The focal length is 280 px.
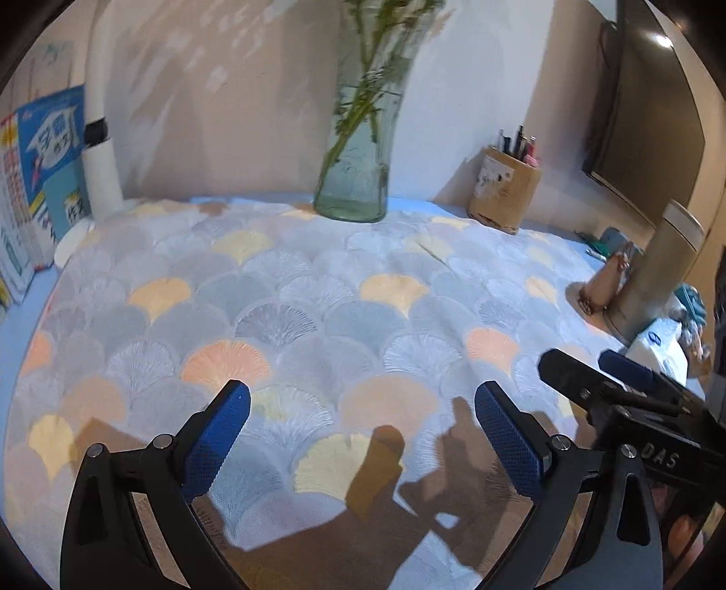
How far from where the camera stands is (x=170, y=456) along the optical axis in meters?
0.057

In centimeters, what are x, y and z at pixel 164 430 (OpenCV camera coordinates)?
(-10.6, 6.9, 11.2)

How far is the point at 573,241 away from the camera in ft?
1.597

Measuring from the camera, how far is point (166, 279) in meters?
0.190

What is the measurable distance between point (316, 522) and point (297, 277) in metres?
0.175

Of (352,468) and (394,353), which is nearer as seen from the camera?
(352,468)

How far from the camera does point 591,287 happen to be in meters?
0.267

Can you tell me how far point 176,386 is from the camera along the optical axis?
132 millimetres

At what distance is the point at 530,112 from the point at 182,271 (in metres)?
0.537

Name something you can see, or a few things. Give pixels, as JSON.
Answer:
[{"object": "blue tabletop", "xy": [9, 327]}]

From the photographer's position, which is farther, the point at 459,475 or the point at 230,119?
the point at 230,119

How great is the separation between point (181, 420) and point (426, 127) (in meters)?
0.422

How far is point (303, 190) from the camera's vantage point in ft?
1.192

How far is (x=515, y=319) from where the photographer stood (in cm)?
23.0

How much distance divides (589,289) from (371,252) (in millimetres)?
289

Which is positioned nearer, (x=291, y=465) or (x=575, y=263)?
(x=291, y=465)

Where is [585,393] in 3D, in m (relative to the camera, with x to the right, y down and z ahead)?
(0.102, 0.041, 0.091)

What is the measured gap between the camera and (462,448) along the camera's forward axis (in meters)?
0.138
